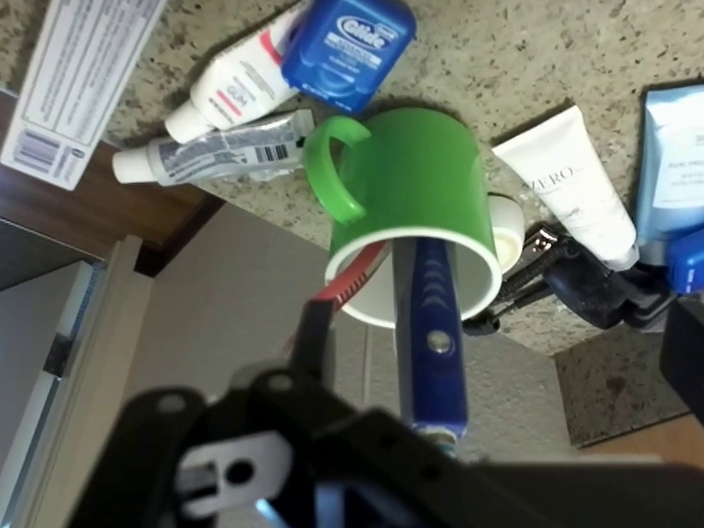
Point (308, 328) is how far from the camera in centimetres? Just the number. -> 13.8
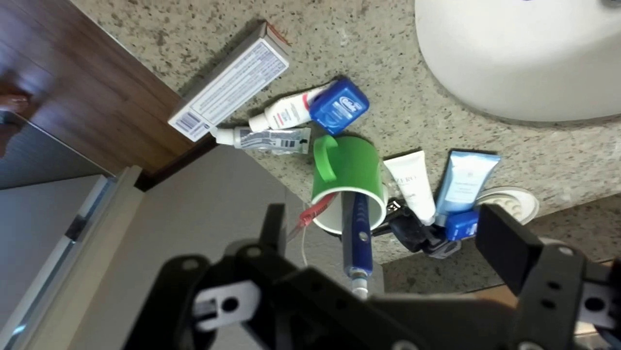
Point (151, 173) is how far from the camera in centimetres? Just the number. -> 178.5
